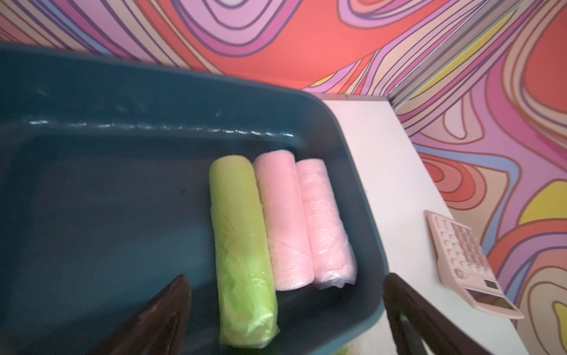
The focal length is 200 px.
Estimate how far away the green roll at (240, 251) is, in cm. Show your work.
Physical size ≈ 4.8 cm
Edges: (215, 253), (268, 250)
Apparent size = √((268 - 215)² + (253 - 250)²) = 53 px
Depth = focal length × physical size / apparent size = 200 × 4.8 / 53 = 18.1 cm
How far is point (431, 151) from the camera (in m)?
0.485
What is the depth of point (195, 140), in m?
0.242
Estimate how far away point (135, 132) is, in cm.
21.6
